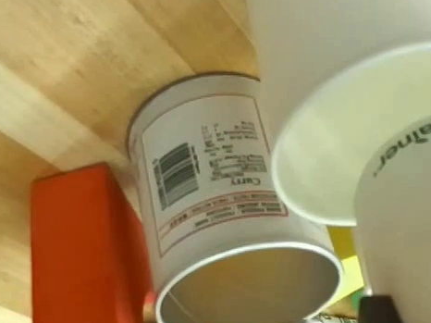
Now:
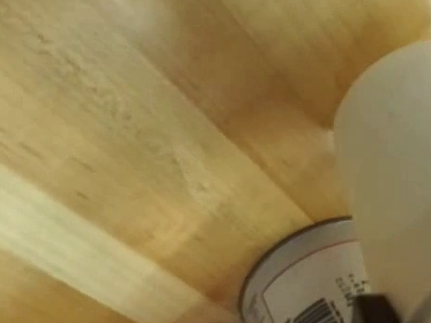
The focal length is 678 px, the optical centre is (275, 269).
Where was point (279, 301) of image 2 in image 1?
[153, 142]
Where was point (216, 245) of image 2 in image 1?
[99, 82]
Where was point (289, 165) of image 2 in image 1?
[165, 10]
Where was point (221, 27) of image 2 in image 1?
out of view
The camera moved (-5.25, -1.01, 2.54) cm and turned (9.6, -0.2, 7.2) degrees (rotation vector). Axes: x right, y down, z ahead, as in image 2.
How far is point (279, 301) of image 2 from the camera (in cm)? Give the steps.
Same point in image 1: (153, 142)
Lens distortion: small
With the camera's turn undone = (153, 142) rotated by (-9.6, 0.2, -7.2) degrees = (150, 273)
Parallax in x = 150 - 279 = -129 px
Pixels from centre = 150 - 275 = -125 px
Depth = (focal length · move right - pixels from centre · move ahead) / parallax = (678 · (-5.25) - (-125) · 2.54) / (-129) = (-3559.5 - (-317.5)) / (-129) = -3242 / (-129) = 25.1 cm
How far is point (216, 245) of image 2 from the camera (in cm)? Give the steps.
Same point in image 1: (99, 82)
Lens distortion: small
With the camera's turn undone = (99, 82) rotated by (-9.6, 0.2, -7.2) degrees = (92, 222)
Parallax in x = 92 - 216 = -124 px
Pixels from centre = 92 - 275 = -183 px
Depth = (focal length · move right - pixels from centre · move ahead) / parallax = (678 · (-5.25) - (-183) · 2.54) / (-124) = (-3559.5 - (-464.82)) / (-124) = -3094.68 / (-124) = 25.0 cm
